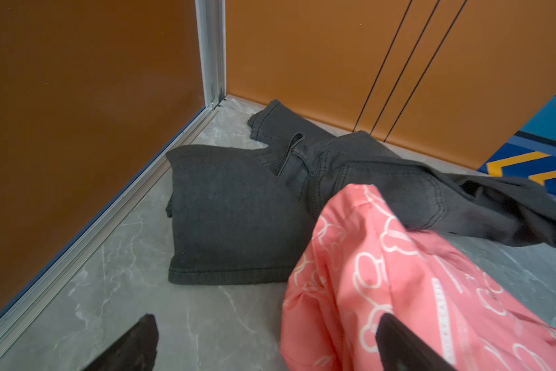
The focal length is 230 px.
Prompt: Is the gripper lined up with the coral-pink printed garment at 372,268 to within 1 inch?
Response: Nope

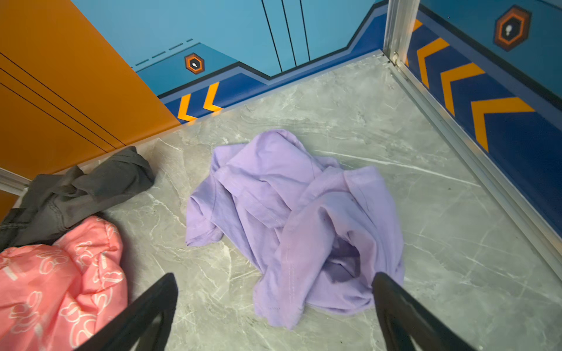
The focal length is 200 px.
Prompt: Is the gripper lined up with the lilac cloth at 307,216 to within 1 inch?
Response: Nope

